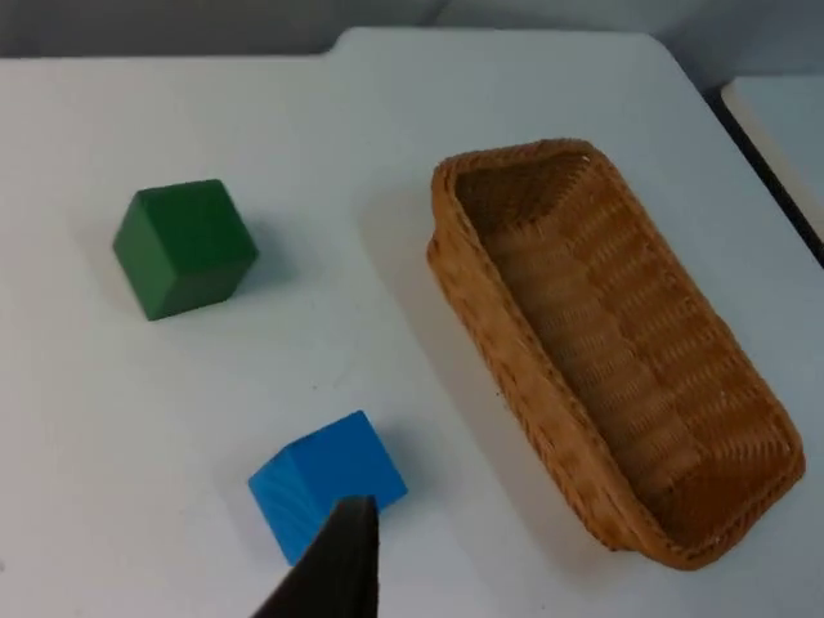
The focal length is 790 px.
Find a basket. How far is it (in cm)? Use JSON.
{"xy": [605, 348], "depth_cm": 60.3}
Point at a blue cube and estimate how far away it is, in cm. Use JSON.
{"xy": [326, 483], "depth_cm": 37.0}
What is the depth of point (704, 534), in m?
0.470
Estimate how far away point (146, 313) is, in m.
0.419
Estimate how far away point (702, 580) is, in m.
0.536
